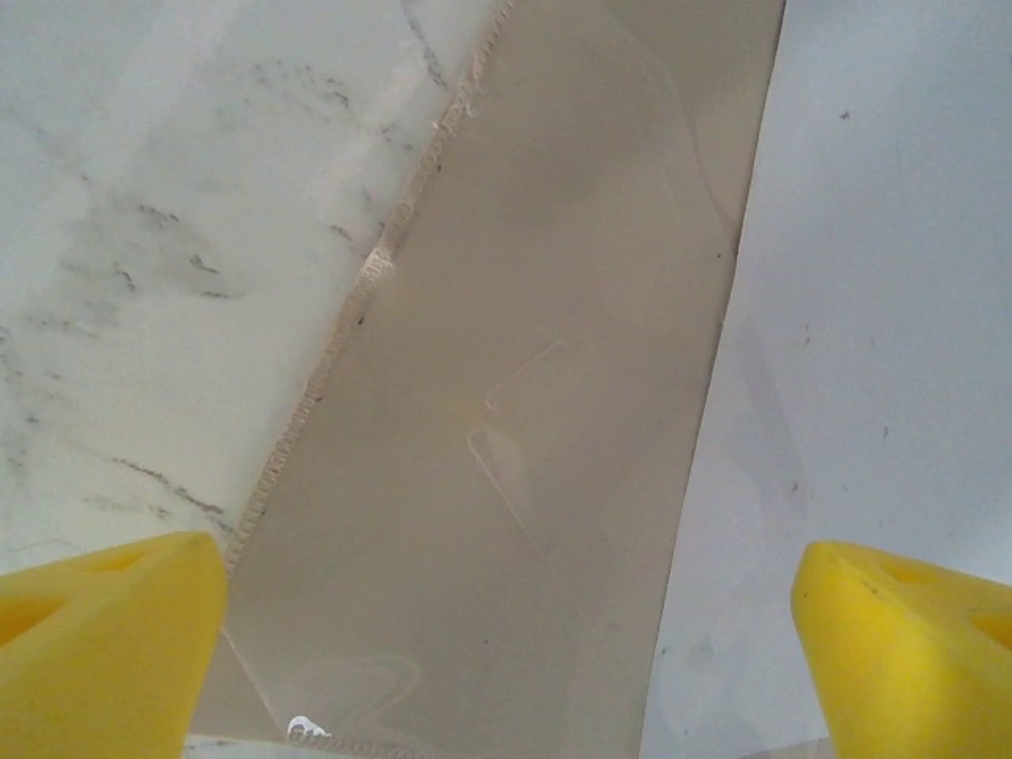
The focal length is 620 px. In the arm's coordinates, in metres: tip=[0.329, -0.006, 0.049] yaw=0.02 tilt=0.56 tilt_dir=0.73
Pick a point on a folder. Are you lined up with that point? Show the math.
Folder: pixel (522, 396)
Spot straight below the gripper: (432, 490)
Gap right in the picture ≈ 0.020 m
Gap up in the picture ≈ 0.019 m
Picture right, in the arm's axes = (cos(yaw), sin(yaw)) = (cos(0.02), sin(0.02)) = (1.000, 0.020)
Picture up, in the arm's axes = (-sin(yaw), cos(yaw)) = (-0.020, 1.000)
Move = gap right × picture right + gap up × picture up = 0.020 × (1.000, 0.020) + 0.019 × (-0.020, 1.000) = (0.020, 0.019) m
Goal = tip + move = (0.329, -0.006) + (0.020, 0.019) = (0.349, 0.013) m
Length of the move = √(0.020² + 0.019²) = 0.028 m
Lined up (within 0.02 m)? 0.028 ≥ 0.02, so no
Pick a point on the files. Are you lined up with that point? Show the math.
Files: pixel (886, 285)
Spot straight below the gripper: (432, 490)
Gap right in the picture ≈ 0.133 m
Gap up in the picture ≈ 0.042 m
Picture right, in the arm's axes = (cos(yaw), sin(yaw)) = (cos(0.02), sin(0.02)) = (1.000, 0.020)
Picture up, in the arm's axes = (-sin(yaw), cos(yaw)) = (-0.020, 1.000)
Move = gap right × picture right + gap up × picture up = 0.133 × (1.000, 0.020) + 0.042 × (-0.020, 1.000) = (0.132, 0.045) m
Goal = tip + move = (0.329, -0.006) + (0.132, 0.045) = (0.461, 0.039) m
Length of the move = √(0.132² + 0.045²) = 0.139 m
Lined up (within 0.02 m)? 0.139 ≥ 0.02, so no
